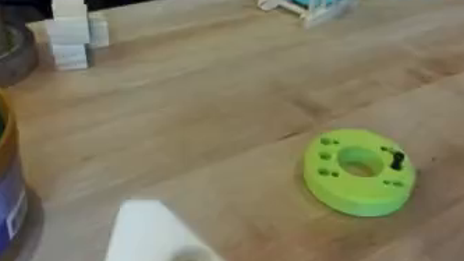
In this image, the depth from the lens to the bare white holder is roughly 651 mm.
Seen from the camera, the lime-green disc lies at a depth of 430 mm.
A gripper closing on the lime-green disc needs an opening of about 90 mm.
